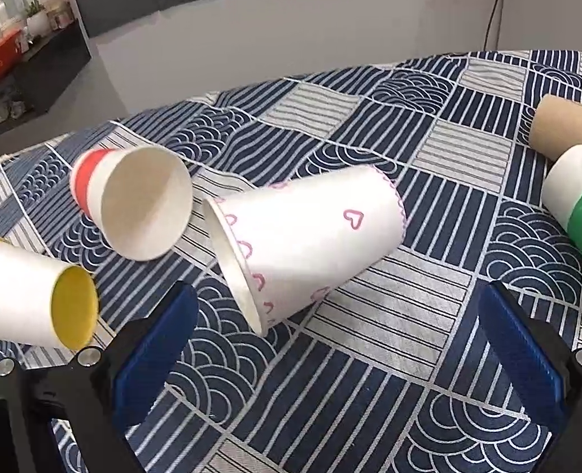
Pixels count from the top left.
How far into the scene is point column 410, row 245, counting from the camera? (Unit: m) Around 0.208 m
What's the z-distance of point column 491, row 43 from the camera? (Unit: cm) Around 84.7 cm
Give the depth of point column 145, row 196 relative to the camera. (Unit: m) Around 0.222 m
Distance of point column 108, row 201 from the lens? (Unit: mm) Around 189 mm
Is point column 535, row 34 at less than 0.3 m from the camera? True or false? False
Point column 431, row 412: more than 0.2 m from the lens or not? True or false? False
